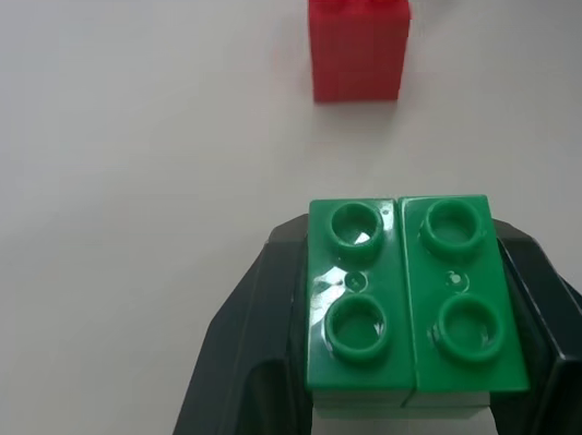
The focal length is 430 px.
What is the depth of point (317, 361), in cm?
6.5
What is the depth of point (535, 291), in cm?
6.7
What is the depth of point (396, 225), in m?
0.08
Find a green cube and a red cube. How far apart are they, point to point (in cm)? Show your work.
Green cube: at (415, 299), depth ≈ 6.8 cm
Red cube: at (358, 26), depth ≈ 13.3 cm
Gap across the image ≈ 6.9 cm
Depth gap = 13.3 - 6.8 = 6.5 cm
Total distance = sqrt(gap across the image^2 + depth gap^2) = sqrt(6.9^2 + 6.5^2) = 9.5 cm
